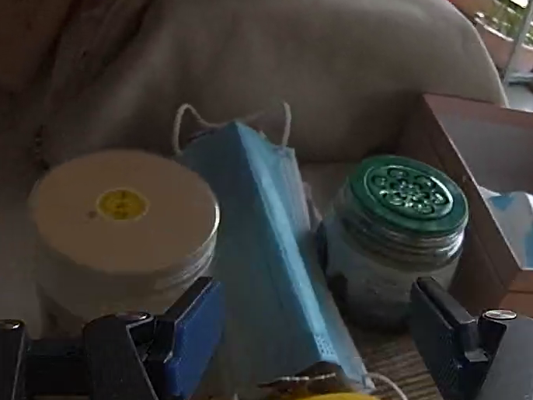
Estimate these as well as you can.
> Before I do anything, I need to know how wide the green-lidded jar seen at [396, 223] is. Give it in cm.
6.8cm.
